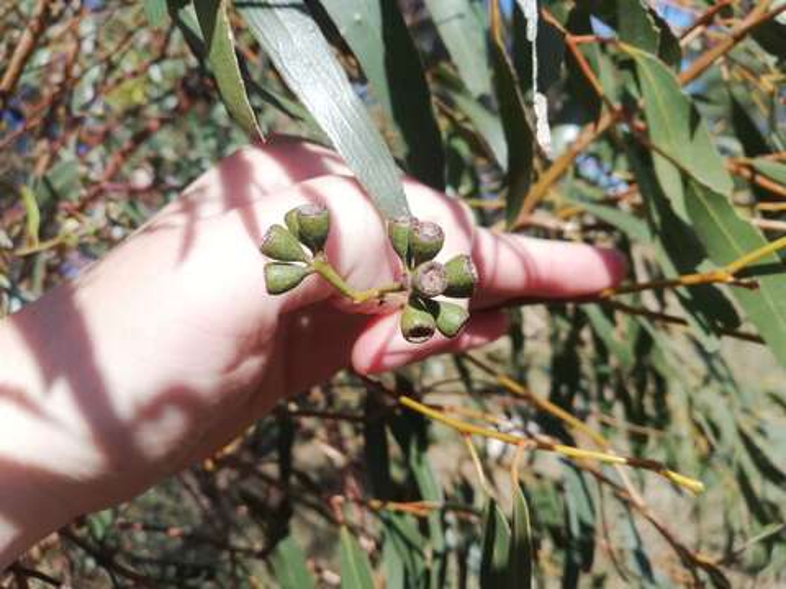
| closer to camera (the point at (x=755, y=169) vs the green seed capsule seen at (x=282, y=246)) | the green seed capsule seen at (x=282, y=246) |
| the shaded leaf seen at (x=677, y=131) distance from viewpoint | 41.9 cm |
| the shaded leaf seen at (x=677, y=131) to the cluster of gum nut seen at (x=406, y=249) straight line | 12.7 cm |
